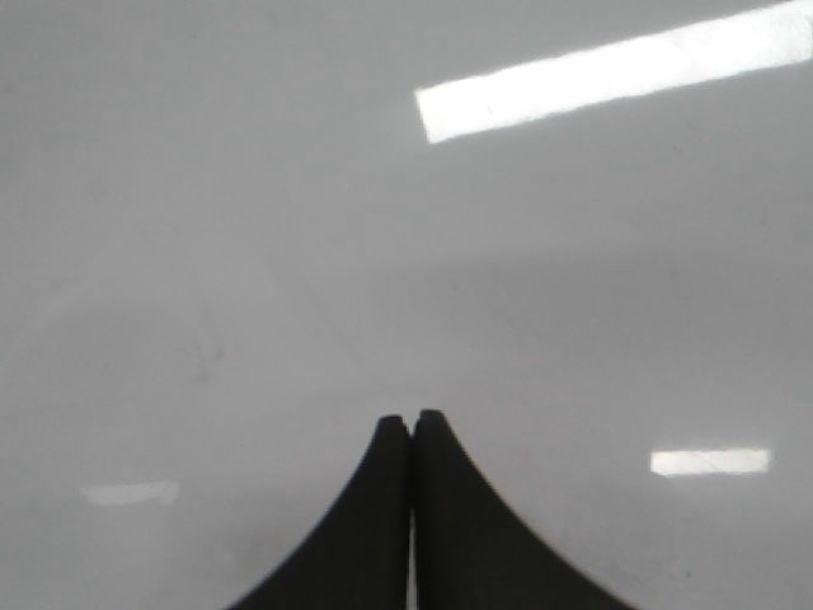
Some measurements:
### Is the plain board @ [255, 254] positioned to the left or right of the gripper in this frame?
Pretty sure it's left.

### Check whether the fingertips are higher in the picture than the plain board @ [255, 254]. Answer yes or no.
No.

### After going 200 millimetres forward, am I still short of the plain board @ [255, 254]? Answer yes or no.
no

